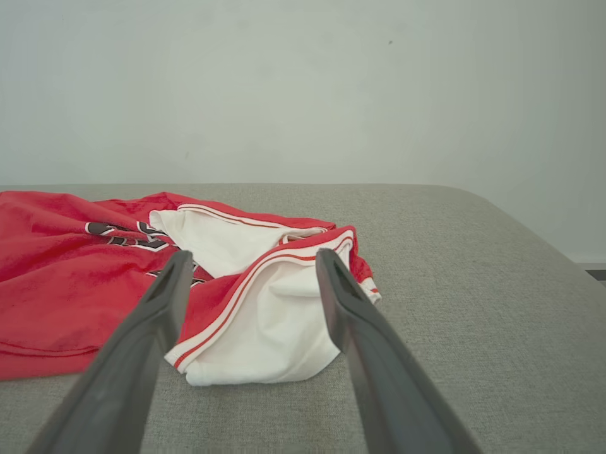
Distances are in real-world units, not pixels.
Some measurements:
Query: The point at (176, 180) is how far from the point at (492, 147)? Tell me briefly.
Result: Estimated: 659 mm.
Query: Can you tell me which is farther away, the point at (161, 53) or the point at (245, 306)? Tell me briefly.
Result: It would be the point at (161, 53).
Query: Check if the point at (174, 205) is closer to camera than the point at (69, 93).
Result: yes
